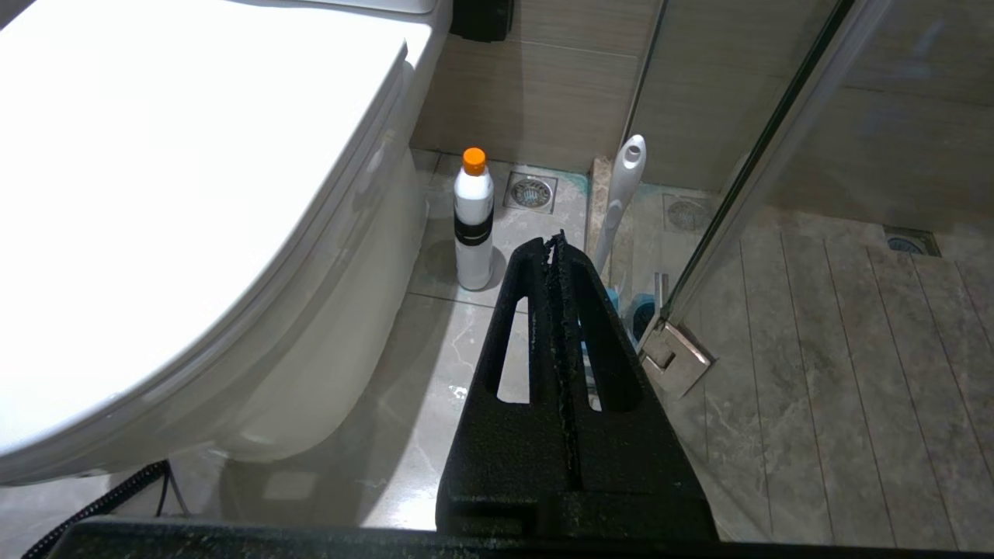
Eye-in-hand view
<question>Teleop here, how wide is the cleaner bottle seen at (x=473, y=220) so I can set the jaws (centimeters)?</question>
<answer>6 cm</answer>
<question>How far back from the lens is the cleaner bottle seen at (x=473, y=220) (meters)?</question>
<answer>0.74 m</answer>
